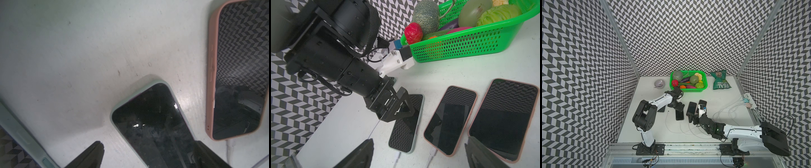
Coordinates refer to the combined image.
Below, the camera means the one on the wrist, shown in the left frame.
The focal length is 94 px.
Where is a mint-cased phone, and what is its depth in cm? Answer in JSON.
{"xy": [153, 123], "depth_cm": 11.4}
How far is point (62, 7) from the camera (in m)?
0.08
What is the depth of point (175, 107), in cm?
11.1
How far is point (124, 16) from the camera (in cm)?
8.7
